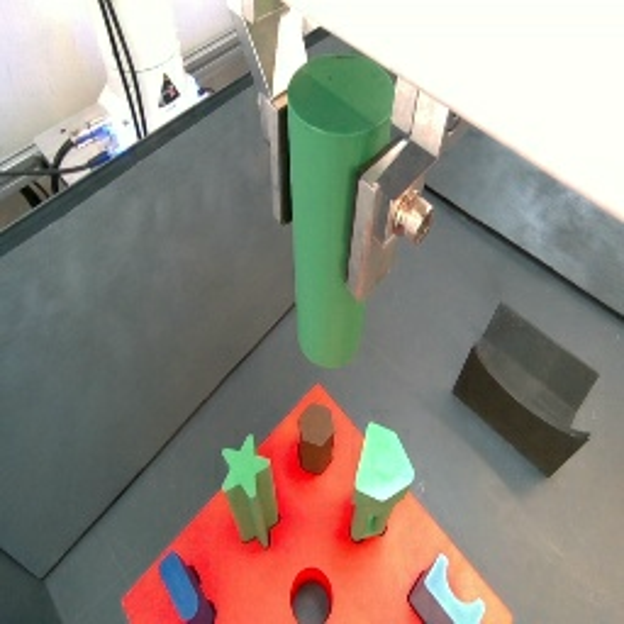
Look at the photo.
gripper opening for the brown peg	3 cm.
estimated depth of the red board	32 cm.
